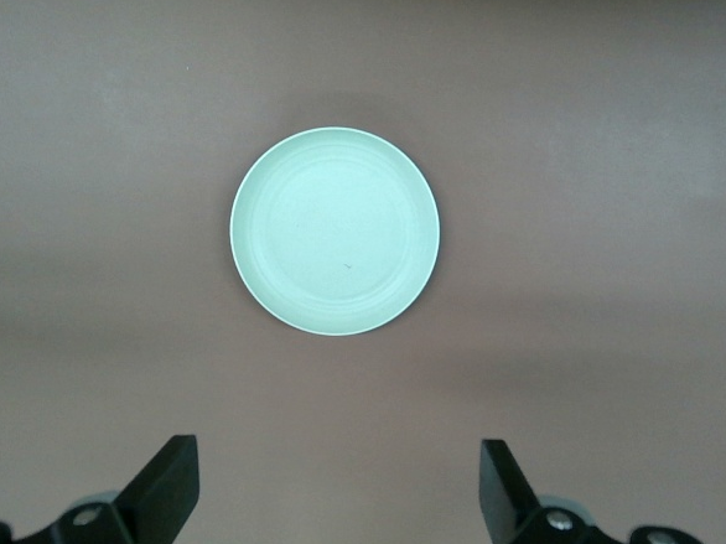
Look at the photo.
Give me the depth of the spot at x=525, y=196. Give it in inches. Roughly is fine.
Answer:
The depth is 21 inches.
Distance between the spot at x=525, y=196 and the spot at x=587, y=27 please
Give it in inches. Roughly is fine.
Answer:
They're about 7 inches apart.
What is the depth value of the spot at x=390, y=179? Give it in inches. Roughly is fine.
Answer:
Somewhere near 21 inches.
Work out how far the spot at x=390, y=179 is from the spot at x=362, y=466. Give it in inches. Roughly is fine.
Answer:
Around 14 inches.
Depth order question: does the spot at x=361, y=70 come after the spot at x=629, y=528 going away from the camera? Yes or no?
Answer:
no
